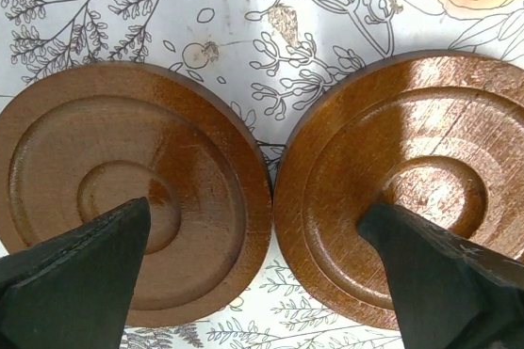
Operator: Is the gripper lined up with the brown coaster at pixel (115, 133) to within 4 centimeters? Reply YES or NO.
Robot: NO
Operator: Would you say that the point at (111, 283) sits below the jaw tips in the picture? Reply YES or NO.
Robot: YES
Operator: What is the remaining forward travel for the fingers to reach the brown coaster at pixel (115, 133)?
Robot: Approx. 0.017 meters
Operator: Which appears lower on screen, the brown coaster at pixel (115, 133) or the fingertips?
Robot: The fingertips
